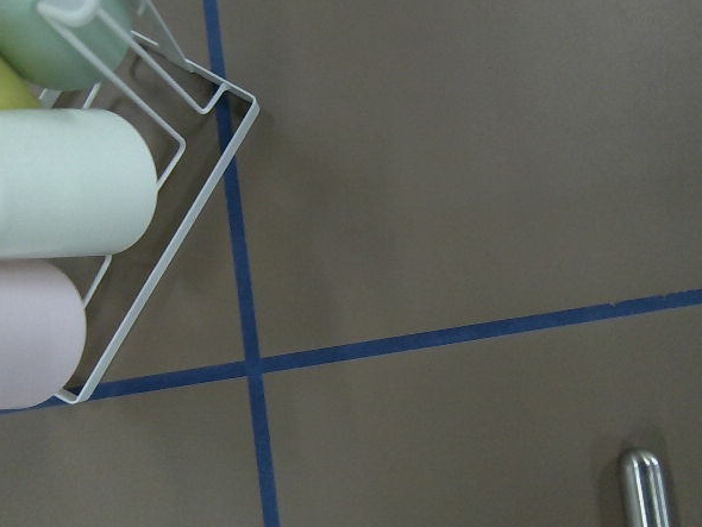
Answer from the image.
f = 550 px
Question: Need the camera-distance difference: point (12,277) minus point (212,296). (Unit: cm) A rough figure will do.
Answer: -12

